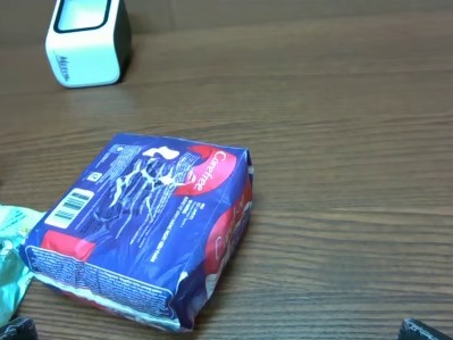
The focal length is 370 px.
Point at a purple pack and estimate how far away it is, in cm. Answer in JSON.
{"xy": [131, 245], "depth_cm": 21.6}
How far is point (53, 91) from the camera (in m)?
0.49
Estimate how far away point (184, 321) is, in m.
0.21
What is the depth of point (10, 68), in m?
0.56
